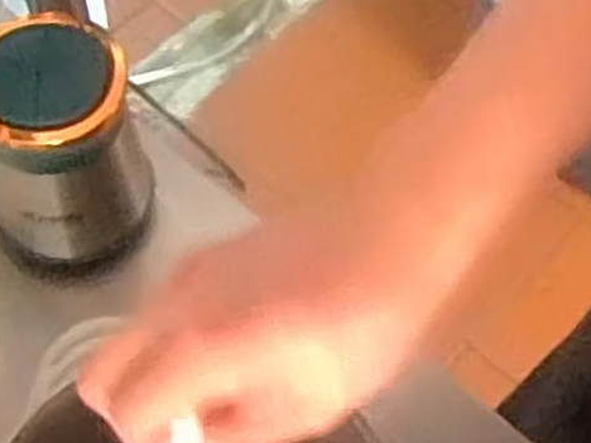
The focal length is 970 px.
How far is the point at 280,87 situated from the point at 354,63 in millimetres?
147

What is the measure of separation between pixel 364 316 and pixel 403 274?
2.0 cm

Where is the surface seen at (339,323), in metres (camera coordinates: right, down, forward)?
(0.015, 0.035, 0.333)

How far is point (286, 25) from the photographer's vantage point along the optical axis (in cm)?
172.4

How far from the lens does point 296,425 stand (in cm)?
34.7

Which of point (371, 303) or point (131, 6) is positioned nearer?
point (371, 303)

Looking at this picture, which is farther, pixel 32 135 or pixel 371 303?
pixel 32 135

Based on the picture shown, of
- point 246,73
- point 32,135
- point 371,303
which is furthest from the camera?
point 246,73

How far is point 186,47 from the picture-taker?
5.412 ft

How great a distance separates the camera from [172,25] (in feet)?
5.745

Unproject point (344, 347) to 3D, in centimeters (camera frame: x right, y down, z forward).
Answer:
(1.7, 4.3, 33.6)

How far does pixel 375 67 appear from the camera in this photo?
1.737 meters

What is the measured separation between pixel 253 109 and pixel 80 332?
4.007ft

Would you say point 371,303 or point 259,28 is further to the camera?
point 259,28

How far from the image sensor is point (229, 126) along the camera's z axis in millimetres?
1619

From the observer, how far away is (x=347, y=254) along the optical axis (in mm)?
335

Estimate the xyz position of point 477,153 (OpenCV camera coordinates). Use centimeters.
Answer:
(6.2, -2.3, 33.5)

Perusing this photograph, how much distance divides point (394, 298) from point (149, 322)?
0.284 ft

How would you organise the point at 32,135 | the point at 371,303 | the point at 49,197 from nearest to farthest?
the point at 371,303, the point at 32,135, the point at 49,197

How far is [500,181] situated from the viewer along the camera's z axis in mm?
338

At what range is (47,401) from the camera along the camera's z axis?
0.436 m

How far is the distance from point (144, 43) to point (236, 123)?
24.8cm

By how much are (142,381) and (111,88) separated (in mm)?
227
